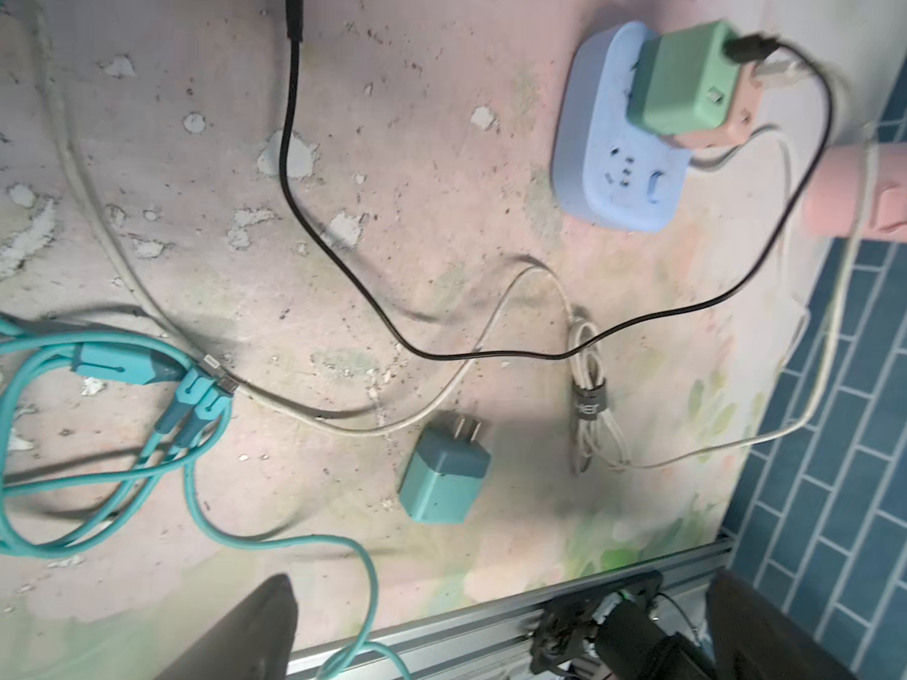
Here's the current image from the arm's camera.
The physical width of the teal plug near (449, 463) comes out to 2 inches.
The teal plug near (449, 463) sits 9 inches from the camera.
